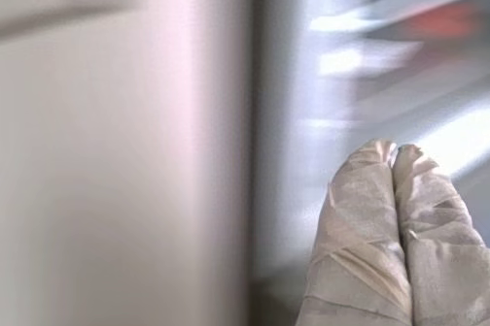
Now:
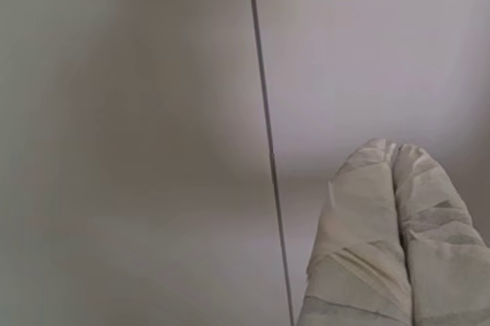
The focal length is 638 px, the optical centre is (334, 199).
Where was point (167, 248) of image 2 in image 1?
out of view
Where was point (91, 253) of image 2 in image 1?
out of view
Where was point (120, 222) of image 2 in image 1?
out of view
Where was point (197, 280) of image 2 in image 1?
out of view
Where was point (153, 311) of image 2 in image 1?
out of view
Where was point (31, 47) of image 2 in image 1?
out of view
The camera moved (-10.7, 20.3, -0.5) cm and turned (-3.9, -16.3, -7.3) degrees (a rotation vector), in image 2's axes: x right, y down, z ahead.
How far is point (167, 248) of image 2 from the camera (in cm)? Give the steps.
In image 1: out of view, so can't triangulate
Depth by eye ~ 76.7 cm
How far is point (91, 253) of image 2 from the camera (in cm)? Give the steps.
In image 1: out of view, so can't triangulate
Depth by eye ~ 76.7 cm
